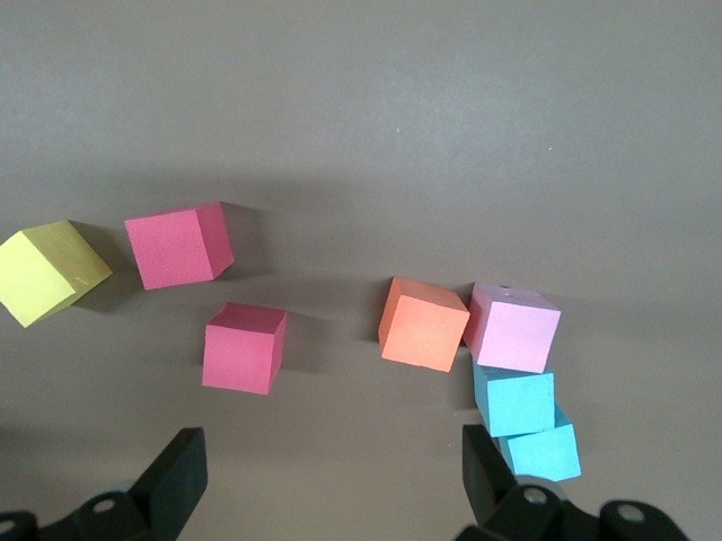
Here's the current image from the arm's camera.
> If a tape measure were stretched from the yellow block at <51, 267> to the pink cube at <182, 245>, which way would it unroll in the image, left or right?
Right.
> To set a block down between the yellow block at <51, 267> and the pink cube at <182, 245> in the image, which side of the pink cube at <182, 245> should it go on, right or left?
Left.
